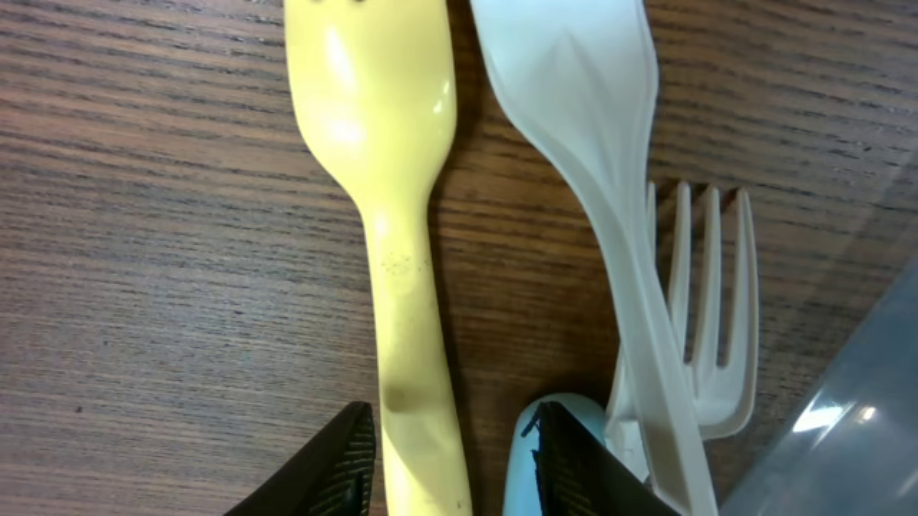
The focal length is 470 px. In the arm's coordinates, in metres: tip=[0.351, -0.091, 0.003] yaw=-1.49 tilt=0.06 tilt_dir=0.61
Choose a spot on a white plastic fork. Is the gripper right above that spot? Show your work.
White plastic fork: at (603, 171)
Spot straight below the gripper: (456, 402)
Gap right in the image ≈ 0.025 m
Gap up in the image ≈ 0.051 m
Image right, in the arm's axes = (cos(yaw), sin(yaw)) = (cos(-1.49), sin(-1.49)) = (0.081, -0.997)
Image up, in the arm's axes = (-sin(yaw), cos(yaw)) = (0.997, 0.081)
Move = gap right × image right + gap up × image up = 0.025 × (0.081, -0.997) + 0.051 × (0.997, 0.081) = (0.053, -0.021) m
Target = tip + move = (0.351, -0.091) + (0.053, -0.021) = (0.404, -0.112) m
Length of the move = √(0.053² + (-0.021)²) = 0.057 m
Lined up (within 0.02 m)? 0.057 ≥ 0.02, so no
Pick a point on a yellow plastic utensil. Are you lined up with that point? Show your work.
Yellow plastic utensil: at (406, 245)
Spot straight below the gripper: (456, 402)
Gap right in the image ≈ -0.010 m
Gap up in the image ≈ 0.036 m
Image right, in the arm's axes = (cos(yaw), sin(yaw)) = (cos(-1.49), sin(-1.49)) = (0.081, -0.997)
Image up, in the arm's axes = (-sin(yaw), cos(yaw)) = (0.997, 0.081)
Move = gap right × image right + gap up × image up = -0.010 × (0.081, -0.997) + 0.036 × (0.997, 0.081) = (0.035, 0.013) m
Target = tip + move = (0.351, -0.091) + (0.035, 0.013) = (0.386, -0.078) m
Length of the move = √(0.035² + 0.013²) = 0.037 m
Lined up (within 0.02 m)? 0.037 ≥ 0.02, so no
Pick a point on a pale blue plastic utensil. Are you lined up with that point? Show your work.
Pale blue plastic utensil: at (525, 482)
Spot straight below the gripper: (456, 402)
Gap right in the image ≈ 0.016 m
Gap up in the image ≈ -0.024 m
Image right, in the arm's axes = (cos(yaw), sin(yaw)) = (cos(-1.49), sin(-1.49)) = (0.081, -0.997)
Image up, in the arm's axes = (-sin(yaw), cos(yaw)) = (0.997, 0.081)
Move = gap right × image right + gap up × image up = 0.016 × (0.081, -0.997) + (-0.024) × (0.997, 0.081) = (-0.023, -0.018) m
Target = tip + move = (0.351, -0.091) + (-0.023, -0.018) = (0.328, -0.109) m
Length of the move = √((-0.023)² + (-0.018)²) = 0.029 m
Lined up (within 0.02 m)? 0.029 ≥ 0.02, so no
